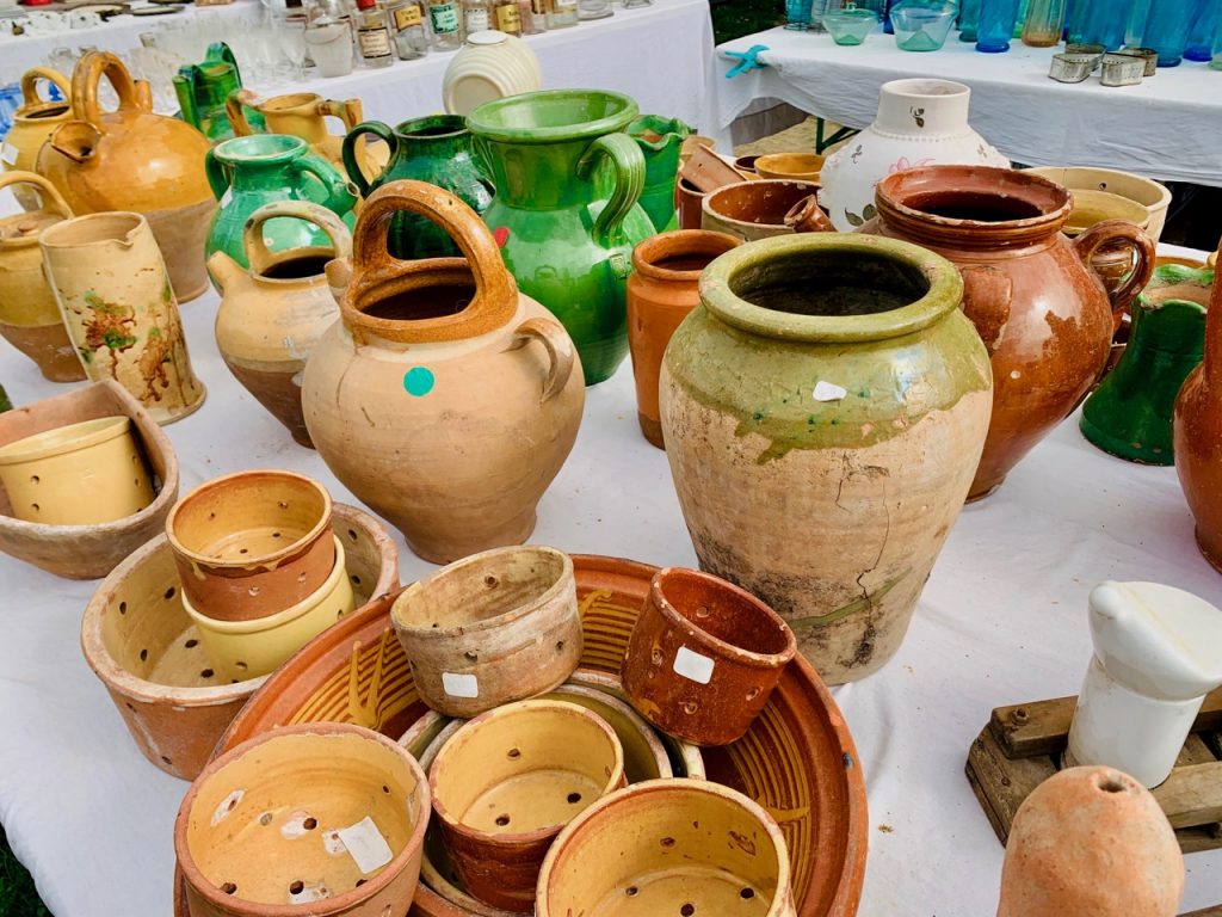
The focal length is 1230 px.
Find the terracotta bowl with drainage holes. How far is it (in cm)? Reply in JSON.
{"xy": [173, 648], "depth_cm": 98.6}
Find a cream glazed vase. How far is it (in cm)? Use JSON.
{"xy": [442, 383], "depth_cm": 93.8}
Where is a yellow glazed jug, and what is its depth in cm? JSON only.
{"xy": [134, 166], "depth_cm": 142.4}
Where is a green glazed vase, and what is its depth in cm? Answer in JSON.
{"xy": [567, 209], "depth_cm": 117.6}
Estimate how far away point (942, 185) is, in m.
1.020
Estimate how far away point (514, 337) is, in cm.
97.1
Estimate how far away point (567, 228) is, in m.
1.177
